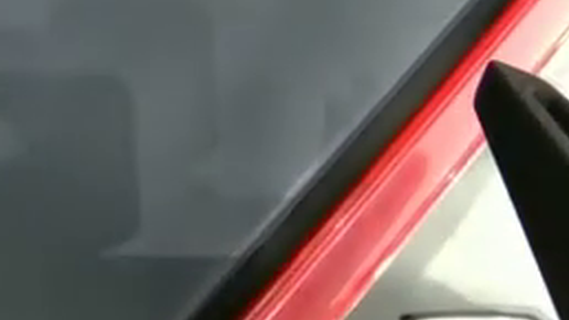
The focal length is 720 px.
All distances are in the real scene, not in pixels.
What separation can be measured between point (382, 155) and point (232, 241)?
0.047 metres

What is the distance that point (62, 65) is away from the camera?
0.190 m

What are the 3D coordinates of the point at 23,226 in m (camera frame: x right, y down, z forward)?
(-0.067, 0.017, 0.175)

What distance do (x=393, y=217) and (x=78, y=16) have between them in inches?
4.05

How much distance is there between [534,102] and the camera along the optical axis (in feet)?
0.430

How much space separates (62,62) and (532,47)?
135 mm

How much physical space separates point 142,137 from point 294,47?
0.165 ft

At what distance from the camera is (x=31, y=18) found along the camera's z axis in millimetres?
192

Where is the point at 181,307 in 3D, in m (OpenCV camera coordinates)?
(-0.026, 0.036, 0.177)

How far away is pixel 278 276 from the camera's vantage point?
0.607 feet

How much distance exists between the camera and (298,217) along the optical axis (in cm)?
19.1

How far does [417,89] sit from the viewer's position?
0.208m

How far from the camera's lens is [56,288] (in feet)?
0.567

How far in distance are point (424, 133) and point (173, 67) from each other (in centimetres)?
7.0

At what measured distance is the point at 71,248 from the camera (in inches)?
6.94

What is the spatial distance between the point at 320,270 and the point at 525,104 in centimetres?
7.6

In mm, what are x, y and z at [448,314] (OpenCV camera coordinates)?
(193, 189, 953)

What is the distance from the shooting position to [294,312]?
18.7 cm
